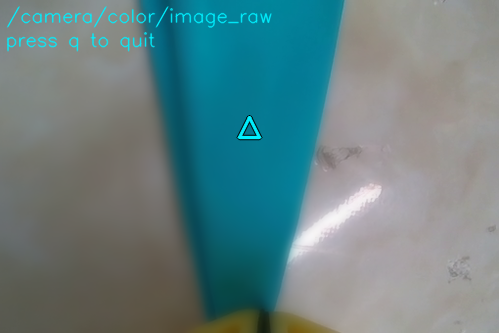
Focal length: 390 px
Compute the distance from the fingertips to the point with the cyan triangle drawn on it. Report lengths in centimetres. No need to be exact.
5 cm

